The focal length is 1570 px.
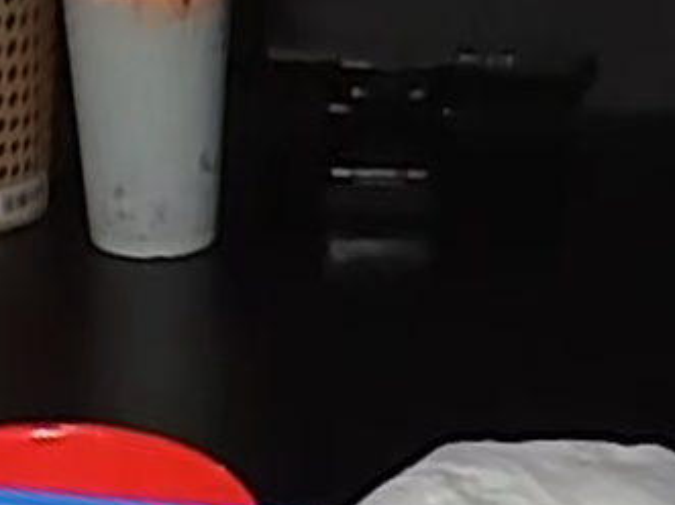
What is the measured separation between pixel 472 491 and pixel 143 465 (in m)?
0.089

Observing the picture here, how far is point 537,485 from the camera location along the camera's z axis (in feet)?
1.415

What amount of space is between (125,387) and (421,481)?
1.024 ft

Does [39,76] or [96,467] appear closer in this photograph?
[96,467]

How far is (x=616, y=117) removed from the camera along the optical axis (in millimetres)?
855

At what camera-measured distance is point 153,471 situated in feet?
1.387

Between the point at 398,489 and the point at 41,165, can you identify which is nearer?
the point at 398,489

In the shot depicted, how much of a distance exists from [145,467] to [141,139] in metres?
0.245

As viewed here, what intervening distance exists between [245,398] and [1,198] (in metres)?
0.149

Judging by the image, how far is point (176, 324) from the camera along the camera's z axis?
701mm

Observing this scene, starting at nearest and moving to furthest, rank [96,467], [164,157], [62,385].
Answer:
[96,467]
[164,157]
[62,385]

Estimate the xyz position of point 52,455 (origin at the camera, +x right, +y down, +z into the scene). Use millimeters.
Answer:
(-79, 56, 426)

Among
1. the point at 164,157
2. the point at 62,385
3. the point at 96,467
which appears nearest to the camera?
the point at 96,467

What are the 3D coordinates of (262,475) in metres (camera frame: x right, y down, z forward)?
(-0.037, 0.109, 0.765)

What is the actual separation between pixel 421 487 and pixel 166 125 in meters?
0.262

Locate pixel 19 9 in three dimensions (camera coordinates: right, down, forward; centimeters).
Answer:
(-13.4, -10.3, 65.9)

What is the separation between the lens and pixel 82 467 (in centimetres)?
42.7

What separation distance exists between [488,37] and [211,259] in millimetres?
444

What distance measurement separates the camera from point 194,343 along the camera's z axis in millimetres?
711

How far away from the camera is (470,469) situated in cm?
43.6

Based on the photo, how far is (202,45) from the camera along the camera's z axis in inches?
25.29

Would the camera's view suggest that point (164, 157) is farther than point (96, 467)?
Yes

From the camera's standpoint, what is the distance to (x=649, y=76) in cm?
84.4
